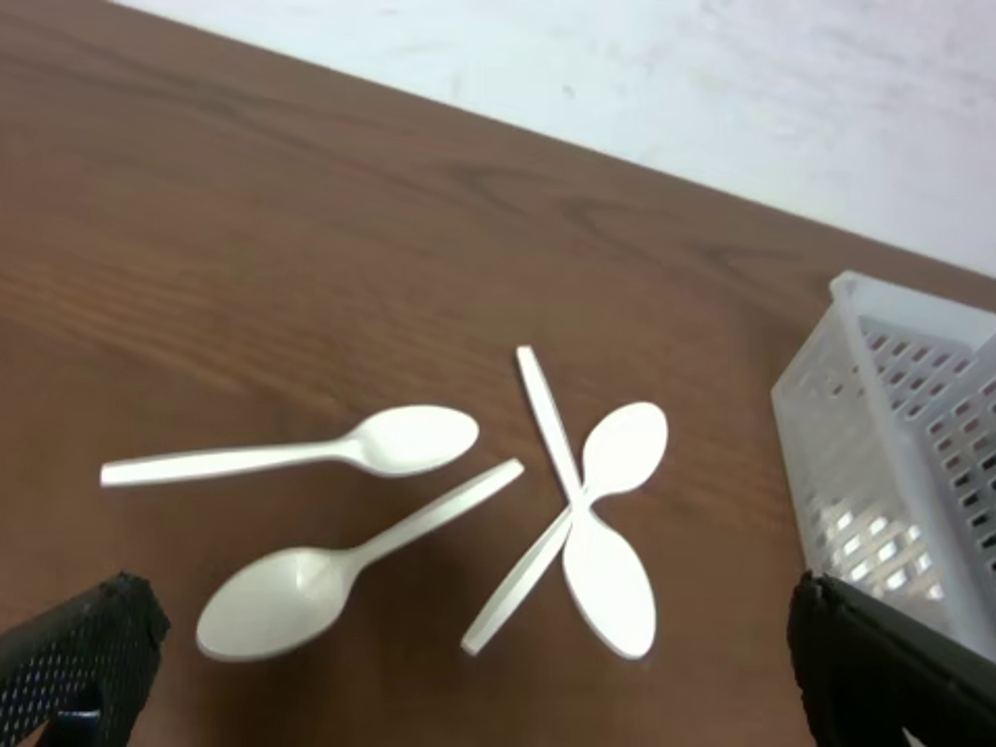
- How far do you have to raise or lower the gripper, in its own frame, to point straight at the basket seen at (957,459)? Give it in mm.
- 146 millimetres down.
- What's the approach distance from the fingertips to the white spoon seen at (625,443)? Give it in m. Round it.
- 0.24 metres.
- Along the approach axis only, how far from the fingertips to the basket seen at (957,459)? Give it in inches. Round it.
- 10 inches.
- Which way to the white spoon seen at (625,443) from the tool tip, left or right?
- Right.
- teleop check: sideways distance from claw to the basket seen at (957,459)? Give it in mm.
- 290 millimetres to the right.
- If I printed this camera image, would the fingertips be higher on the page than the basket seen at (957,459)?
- No.
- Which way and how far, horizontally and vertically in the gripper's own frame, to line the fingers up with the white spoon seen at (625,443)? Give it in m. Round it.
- 0.08 metres to the right; 0.12 metres down.
